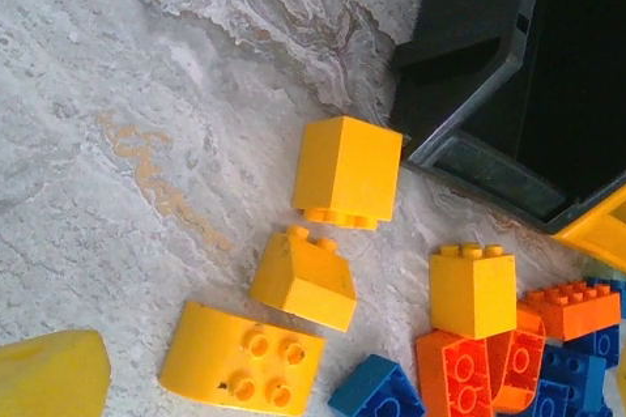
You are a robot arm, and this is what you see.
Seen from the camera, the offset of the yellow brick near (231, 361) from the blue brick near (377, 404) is 55 mm left, 32 mm up and 36 mm back.
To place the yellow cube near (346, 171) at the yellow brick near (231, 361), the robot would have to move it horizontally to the left in the image.
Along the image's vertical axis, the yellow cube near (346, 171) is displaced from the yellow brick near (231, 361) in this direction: up.
